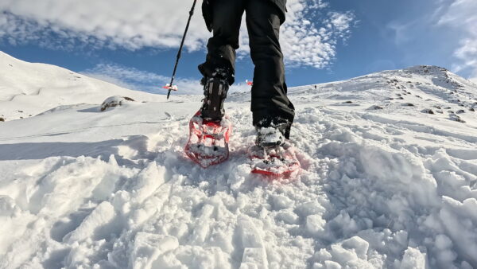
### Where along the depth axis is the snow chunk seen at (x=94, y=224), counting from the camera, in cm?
120 cm

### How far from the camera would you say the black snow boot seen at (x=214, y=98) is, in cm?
177 cm

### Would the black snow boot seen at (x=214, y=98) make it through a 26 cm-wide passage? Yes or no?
yes

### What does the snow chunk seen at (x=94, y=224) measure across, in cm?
9 cm

